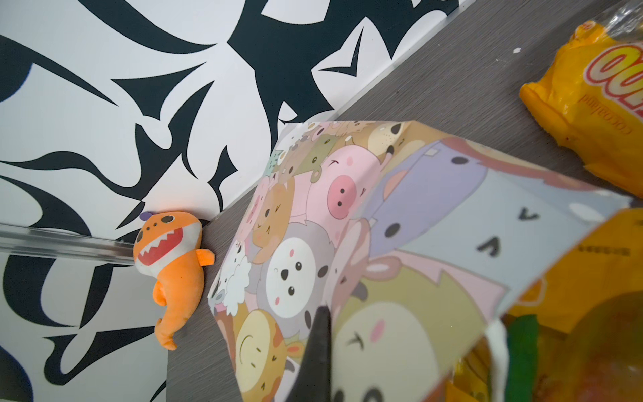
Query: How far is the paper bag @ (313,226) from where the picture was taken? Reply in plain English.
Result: Depth: 14.9 centimeters.
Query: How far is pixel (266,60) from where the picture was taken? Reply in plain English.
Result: Depth: 32.9 centimeters.
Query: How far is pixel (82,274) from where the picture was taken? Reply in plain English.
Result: Depth: 44.5 centimeters.
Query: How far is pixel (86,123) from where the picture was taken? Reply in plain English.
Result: Depth: 31.3 centimeters.
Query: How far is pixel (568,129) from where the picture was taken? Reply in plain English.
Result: Depth: 19.9 centimeters.
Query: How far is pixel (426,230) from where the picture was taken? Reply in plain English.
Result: Depth: 6.5 centimeters.
